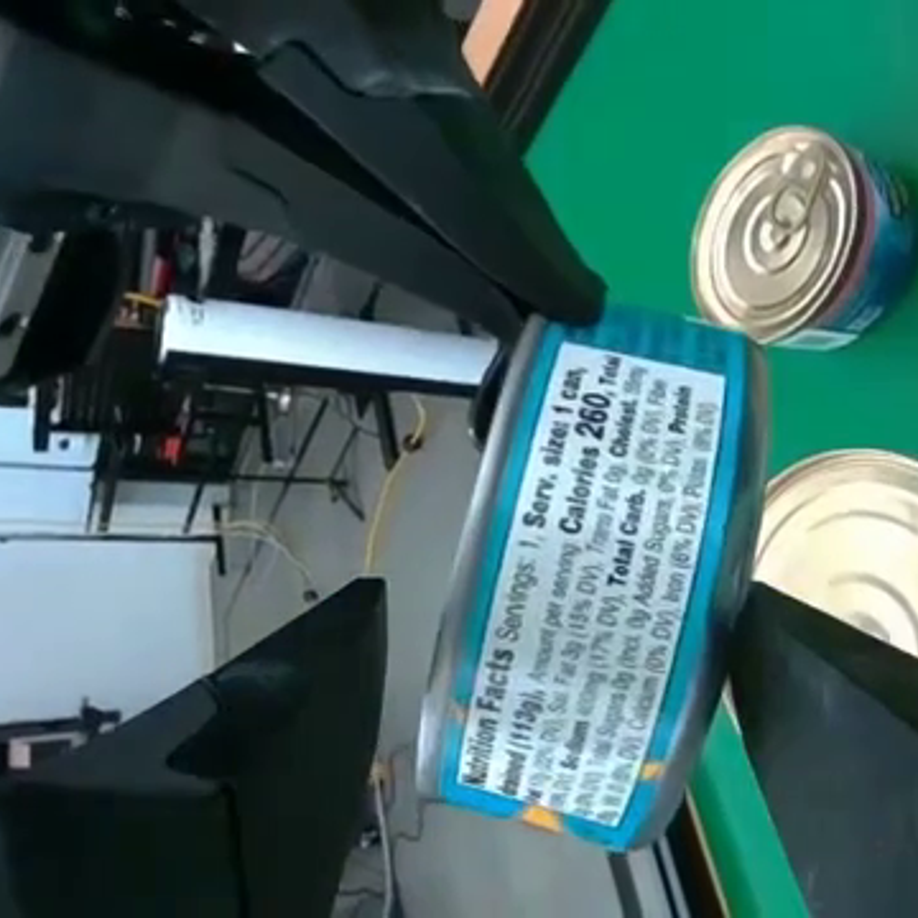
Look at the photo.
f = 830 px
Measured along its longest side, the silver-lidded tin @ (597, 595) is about 58 mm.
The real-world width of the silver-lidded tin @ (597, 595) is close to 30 mm.
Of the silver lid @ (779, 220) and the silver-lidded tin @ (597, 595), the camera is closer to the silver-lidded tin.
